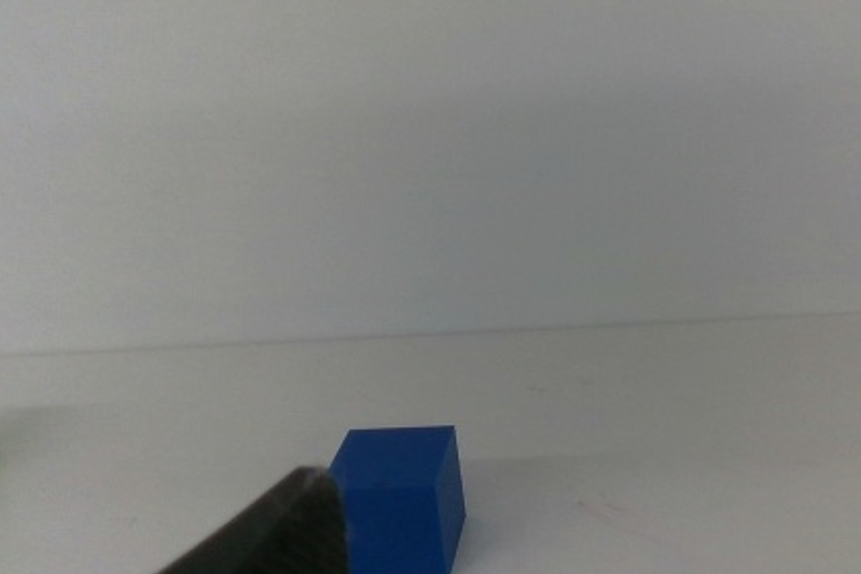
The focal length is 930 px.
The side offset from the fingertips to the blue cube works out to 0.080 m to the left.
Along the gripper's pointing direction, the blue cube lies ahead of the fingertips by 0.251 m.
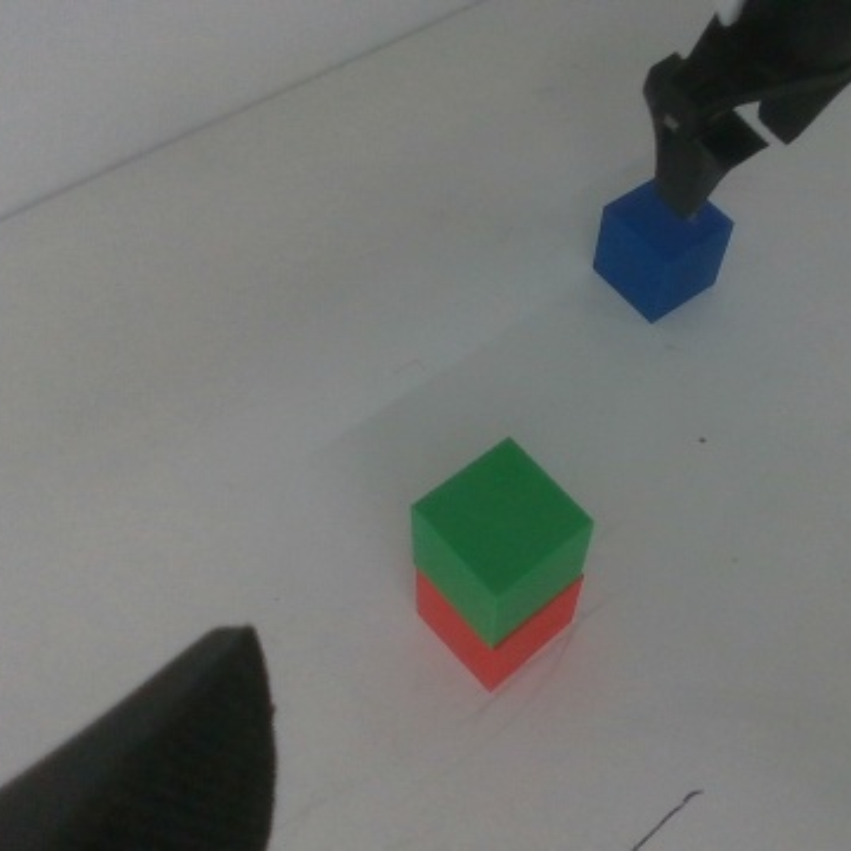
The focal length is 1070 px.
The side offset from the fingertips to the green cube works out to 0.030 m to the left.
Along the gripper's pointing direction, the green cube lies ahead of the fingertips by 0.260 m.
